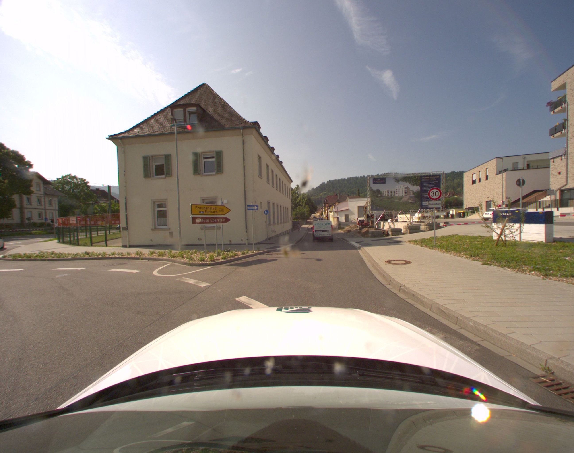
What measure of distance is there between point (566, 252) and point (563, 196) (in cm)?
3391

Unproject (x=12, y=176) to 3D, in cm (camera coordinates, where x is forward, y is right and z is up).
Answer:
(4142, -5365, 934)

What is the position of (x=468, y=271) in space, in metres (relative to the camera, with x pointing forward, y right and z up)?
(5.20, 4.30, -1.11)

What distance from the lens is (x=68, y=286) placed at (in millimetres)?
5830

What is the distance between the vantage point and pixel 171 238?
1694 centimetres

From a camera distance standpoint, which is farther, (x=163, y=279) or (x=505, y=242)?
(x=505, y=242)

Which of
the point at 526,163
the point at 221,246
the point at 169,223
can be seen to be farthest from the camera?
the point at 526,163

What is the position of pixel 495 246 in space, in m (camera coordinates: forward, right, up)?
(7.91, 7.51, -0.77)

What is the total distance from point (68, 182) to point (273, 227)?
280ft

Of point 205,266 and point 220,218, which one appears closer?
point 205,266

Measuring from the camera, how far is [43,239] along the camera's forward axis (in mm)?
29987

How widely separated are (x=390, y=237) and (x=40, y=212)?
80271mm

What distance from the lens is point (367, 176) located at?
20024 millimetres

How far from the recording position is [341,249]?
11987 mm

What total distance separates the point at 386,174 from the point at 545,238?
12.8 metres

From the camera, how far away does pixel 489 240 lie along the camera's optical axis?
9.24 meters

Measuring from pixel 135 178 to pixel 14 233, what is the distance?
142 ft

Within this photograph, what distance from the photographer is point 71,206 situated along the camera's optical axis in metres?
70.2

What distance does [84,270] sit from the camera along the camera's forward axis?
8.00 m

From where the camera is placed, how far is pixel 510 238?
25.2 feet

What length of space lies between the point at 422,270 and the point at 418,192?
53.6 ft

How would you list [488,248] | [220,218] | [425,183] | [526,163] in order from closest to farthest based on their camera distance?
[488,248]
[220,218]
[425,183]
[526,163]

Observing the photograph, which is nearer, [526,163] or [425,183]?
[425,183]
